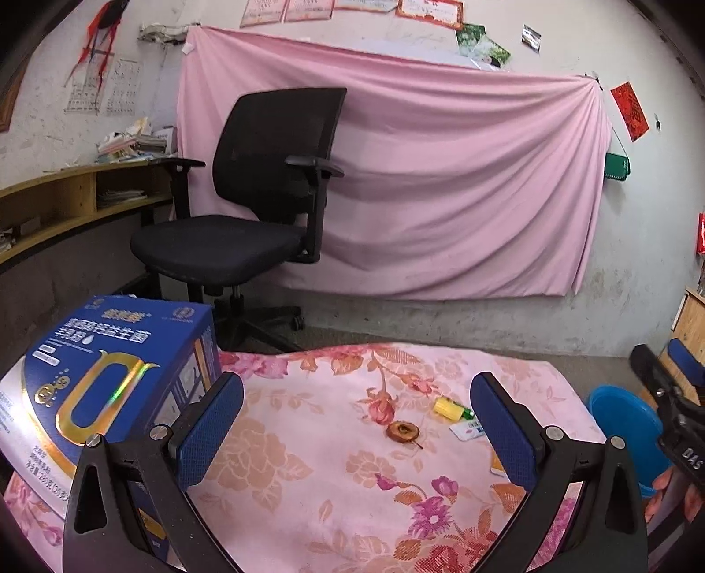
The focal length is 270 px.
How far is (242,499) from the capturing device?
121 mm

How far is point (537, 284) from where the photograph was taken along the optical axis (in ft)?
3.326

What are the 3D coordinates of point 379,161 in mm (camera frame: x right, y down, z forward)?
(93, -479, 870)

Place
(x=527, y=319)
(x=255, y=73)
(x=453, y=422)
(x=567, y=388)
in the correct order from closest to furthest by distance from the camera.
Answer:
(x=453, y=422), (x=567, y=388), (x=255, y=73), (x=527, y=319)

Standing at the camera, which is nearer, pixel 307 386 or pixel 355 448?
pixel 355 448

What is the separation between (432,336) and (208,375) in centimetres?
115.8

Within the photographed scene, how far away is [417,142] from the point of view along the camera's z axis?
844 mm

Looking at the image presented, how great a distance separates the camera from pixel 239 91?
0.742 metres

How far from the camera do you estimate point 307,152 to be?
72.3 cm

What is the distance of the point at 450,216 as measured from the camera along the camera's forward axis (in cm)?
94.0

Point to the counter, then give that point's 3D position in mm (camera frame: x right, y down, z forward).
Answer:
(309, 485), at (-28, 120, 141)

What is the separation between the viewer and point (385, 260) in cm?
101.9

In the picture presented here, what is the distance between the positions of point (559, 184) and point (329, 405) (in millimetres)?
1213

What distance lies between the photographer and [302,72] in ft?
2.334

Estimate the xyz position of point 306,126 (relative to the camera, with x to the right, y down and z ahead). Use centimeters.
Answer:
(-14.6, -52.9, 71.2)

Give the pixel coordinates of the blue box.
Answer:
(110, 379)

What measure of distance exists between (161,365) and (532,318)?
145.4 centimetres

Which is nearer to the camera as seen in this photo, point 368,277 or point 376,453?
point 376,453

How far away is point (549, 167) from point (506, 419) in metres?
1.211
